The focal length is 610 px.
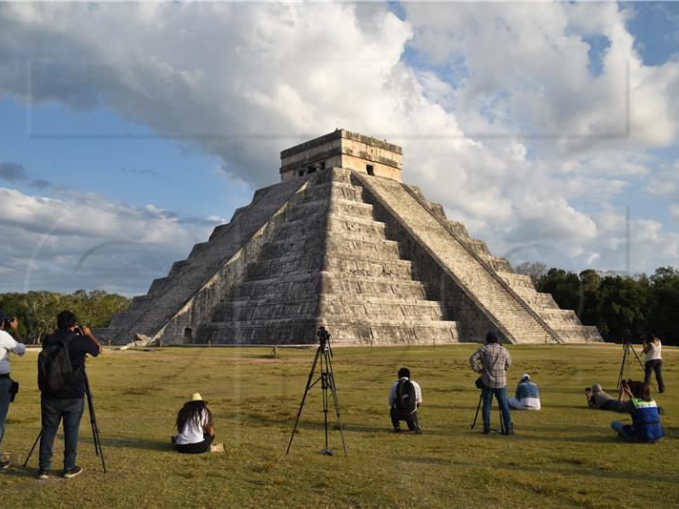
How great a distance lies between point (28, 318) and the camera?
59.4 metres

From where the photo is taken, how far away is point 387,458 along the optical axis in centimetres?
751

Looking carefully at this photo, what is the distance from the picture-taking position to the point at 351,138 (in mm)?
45940

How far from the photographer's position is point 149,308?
3997 cm

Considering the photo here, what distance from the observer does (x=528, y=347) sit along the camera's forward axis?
29990 mm

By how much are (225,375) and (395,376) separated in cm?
483

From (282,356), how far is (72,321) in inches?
704

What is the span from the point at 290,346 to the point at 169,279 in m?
21.0

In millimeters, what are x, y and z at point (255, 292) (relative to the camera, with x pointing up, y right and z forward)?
(-2202, -4938, 35675)

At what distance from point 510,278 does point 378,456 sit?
35.1 meters

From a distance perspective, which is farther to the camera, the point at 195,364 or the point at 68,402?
the point at 195,364

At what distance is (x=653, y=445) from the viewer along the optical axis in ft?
27.5

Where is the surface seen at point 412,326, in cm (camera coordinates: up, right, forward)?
(-378, 383, 3226)

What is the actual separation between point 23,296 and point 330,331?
1973 inches

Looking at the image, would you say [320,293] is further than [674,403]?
Yes

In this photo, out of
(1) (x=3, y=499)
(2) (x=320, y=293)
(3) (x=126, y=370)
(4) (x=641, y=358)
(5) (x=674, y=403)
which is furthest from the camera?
(2) (x=320, y=293)

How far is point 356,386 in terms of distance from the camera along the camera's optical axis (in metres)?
14.8

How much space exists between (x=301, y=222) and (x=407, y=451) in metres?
32.2

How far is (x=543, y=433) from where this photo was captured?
9.24m

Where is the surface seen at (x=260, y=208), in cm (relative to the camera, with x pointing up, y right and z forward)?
(346, -590, 4572)

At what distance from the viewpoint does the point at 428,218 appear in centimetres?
4429

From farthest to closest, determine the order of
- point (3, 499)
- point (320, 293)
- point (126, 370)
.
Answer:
1. point (320, 293)
2. point (126, 370)
3. point (3, 499)
